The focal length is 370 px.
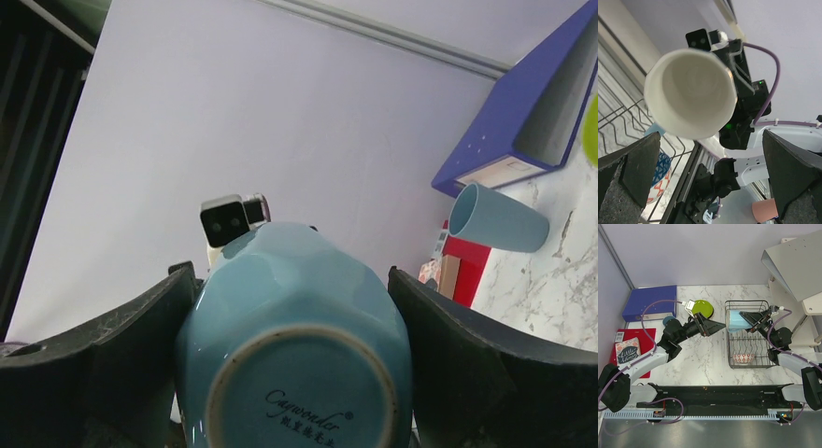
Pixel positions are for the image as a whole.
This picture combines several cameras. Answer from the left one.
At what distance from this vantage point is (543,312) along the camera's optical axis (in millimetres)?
424

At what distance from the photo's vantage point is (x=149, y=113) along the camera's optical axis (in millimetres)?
862

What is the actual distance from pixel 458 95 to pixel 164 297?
2.906 ft

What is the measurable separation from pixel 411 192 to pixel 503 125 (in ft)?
1.007

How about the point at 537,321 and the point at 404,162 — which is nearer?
the point at 537,321

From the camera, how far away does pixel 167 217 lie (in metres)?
0.867

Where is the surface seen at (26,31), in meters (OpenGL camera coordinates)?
(-1.622, 1.161, -2.168)

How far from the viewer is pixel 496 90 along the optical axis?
2.442 feet

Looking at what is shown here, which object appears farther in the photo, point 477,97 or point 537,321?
point 477,97

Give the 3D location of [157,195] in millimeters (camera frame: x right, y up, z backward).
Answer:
(-333, 70, -866)

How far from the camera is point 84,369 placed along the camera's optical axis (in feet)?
0.214

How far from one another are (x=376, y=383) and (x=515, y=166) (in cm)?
53.2

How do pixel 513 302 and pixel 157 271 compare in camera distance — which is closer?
pixel 513 302

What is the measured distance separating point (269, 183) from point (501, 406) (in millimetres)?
808

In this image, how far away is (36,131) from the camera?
2337mm

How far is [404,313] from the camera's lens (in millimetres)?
117

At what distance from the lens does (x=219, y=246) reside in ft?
1.141
